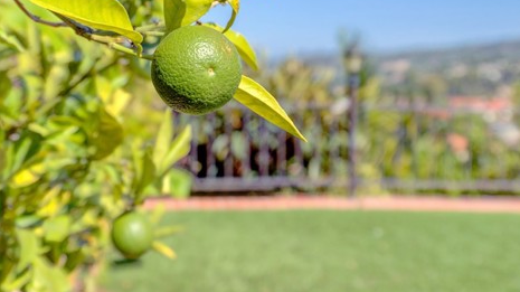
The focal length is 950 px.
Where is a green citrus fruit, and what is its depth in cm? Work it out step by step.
Pixel: (196, 69)
Edge pixels: (151, 67), (240, 72)
Span in the image = sqrt((240 - 151)**2 + (72 - 67)**2) = 89 px
Real span ~ 5.9 cm
Depth = focal length * real span / span in the image = 950 * 5.9 / 89 = 63.0 cm
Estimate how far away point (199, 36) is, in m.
0.618
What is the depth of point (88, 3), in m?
0.610
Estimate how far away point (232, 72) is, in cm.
63.7
